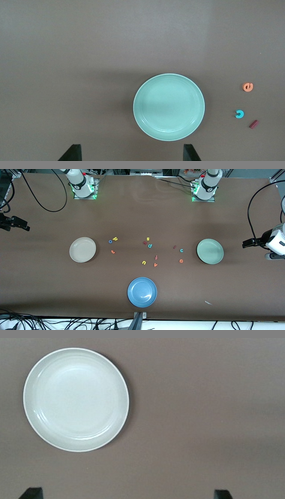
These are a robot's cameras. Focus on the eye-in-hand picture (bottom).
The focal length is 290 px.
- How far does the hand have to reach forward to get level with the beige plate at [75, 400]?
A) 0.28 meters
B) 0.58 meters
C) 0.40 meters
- C
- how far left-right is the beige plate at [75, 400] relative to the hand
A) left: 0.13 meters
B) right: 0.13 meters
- A
